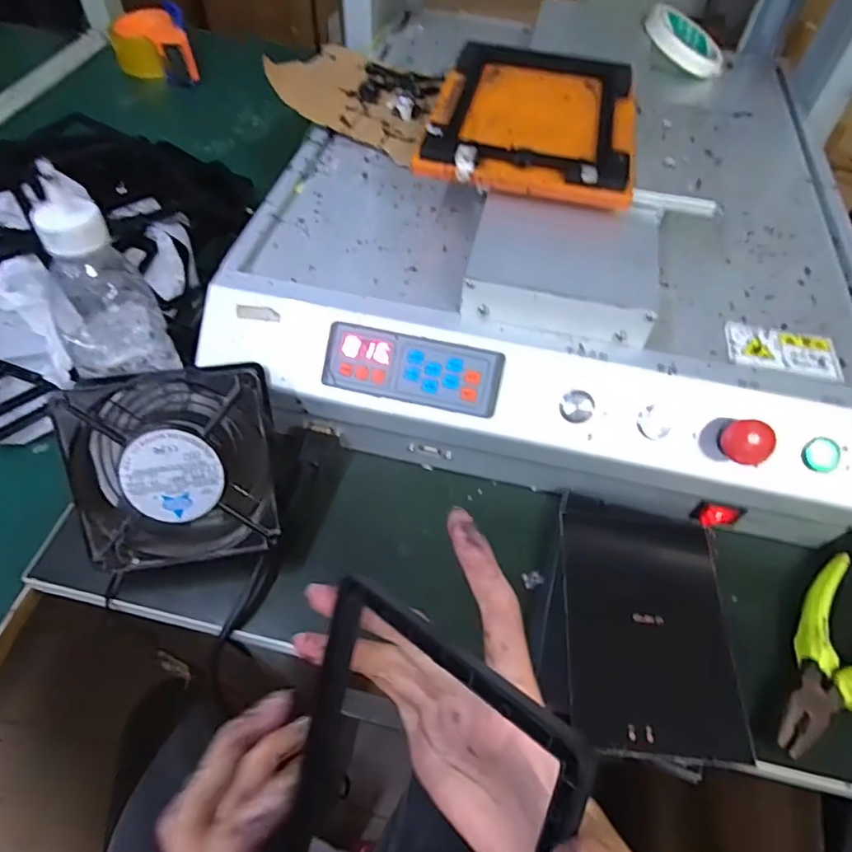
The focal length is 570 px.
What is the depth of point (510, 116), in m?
0.434
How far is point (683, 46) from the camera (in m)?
0.595
